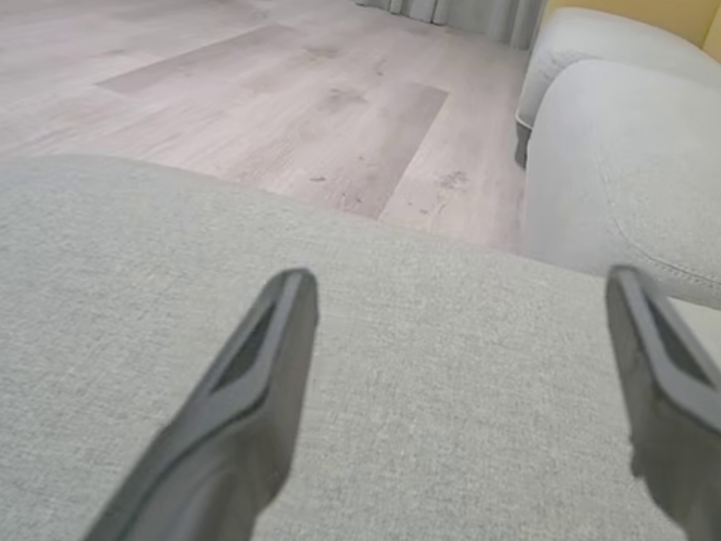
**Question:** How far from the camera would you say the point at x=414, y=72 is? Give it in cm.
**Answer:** 252 centimeters.

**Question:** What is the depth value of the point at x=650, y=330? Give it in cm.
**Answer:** 9 centimeters.

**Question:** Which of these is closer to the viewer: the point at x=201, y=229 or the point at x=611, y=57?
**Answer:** The point at x=201, y=229.

